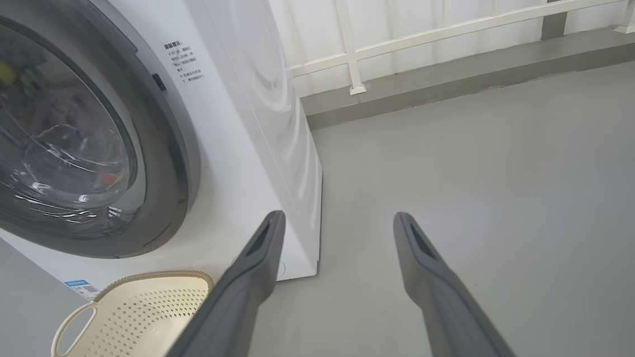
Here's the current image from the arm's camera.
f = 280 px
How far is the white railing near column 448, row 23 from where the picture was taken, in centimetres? Roughly 98.2 centimetres.
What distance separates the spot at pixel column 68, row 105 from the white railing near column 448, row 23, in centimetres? About 113.9 centimetres apart.
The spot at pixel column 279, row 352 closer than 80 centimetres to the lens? yes
